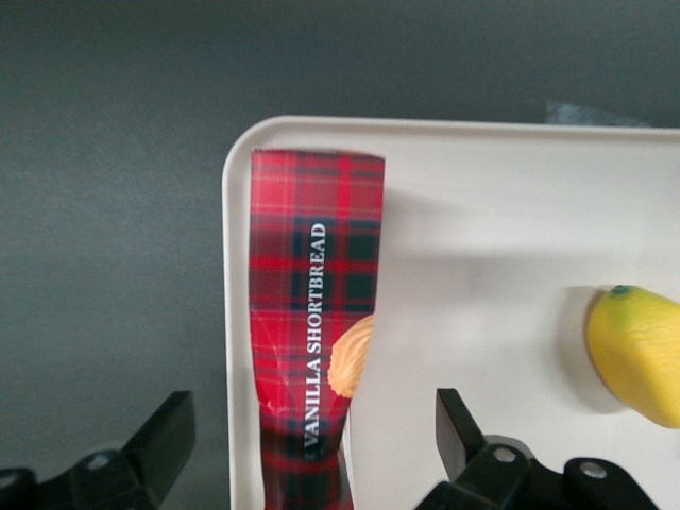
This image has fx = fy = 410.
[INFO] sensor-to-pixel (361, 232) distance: 119 mm
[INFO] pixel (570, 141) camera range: 234 mm
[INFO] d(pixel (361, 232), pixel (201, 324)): 138 mm
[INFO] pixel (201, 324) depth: 221 mm
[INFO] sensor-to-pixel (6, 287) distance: 209 mm
